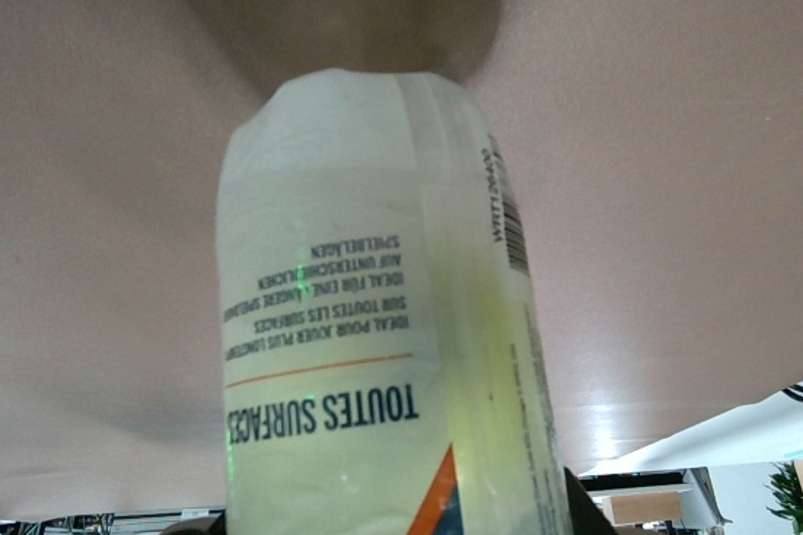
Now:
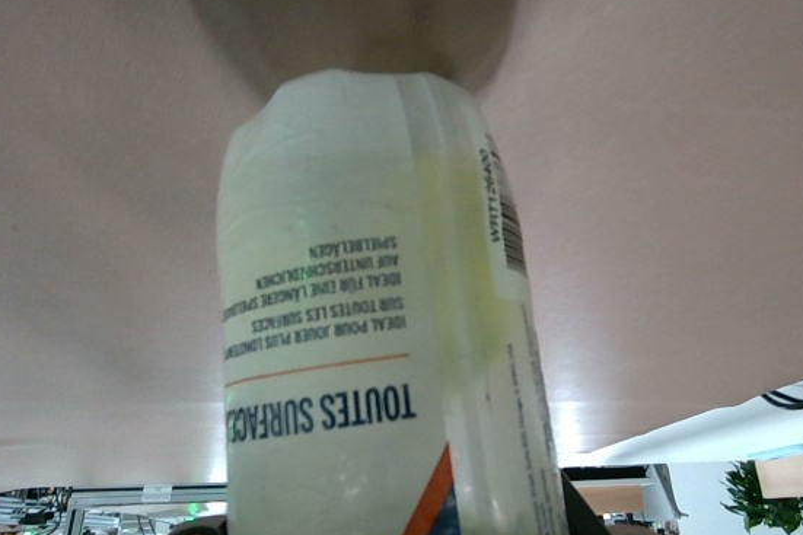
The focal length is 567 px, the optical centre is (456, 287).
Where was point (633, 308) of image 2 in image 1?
[631, 306]
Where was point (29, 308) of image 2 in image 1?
[51, 336]
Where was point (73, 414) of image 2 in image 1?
[104, 439]
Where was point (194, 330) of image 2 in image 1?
[206, 349]
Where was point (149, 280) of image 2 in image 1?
[157, 303]
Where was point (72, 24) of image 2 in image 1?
[56, 67]
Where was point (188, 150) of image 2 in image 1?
[176, 176]
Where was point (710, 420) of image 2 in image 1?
[736, 419]
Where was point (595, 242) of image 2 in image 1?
[579, 241]
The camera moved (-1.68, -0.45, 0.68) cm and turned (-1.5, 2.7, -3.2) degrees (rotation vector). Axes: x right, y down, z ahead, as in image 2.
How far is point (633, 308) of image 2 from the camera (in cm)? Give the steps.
In image 1: (631, 306)
Lens distortion: small
Corrected for the turn = (631, 306) rotated by (1.5, -2.7, 3.2) degrees = (601, 300)
Disparity in x = 601 - 633 = -32 px
Pixels from centre = 601 - 456 = 145 px
Depth = (focal length × move right - pixels from centre × move ahead) / disparity = (567 × (-1.68) - 145 × 0.68) / (-32) = (-952.56 - 98.6) / (-32) = -1051.16 / (-32) = 32.8 cm
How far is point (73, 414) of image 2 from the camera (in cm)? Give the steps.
In image 1: (104, 439)
Lens distortion: small
Corrected for the turn = (104, 439) rotated by (1.5, -2.7, 3.2) degrees = (60, 407)
Disparity in x = 60 - 73 = -13 px
Pixels from centre = 60 - 456 = -396 px
Depth = (focal length × move right - pixels from centre × move ahead) / disparity = (567 × (-1.68) - (-396) × 0.68) / (-13) = (-952.56 - (-269.28)) / (-13) = -683.28 / (-13) = 52.6 cm
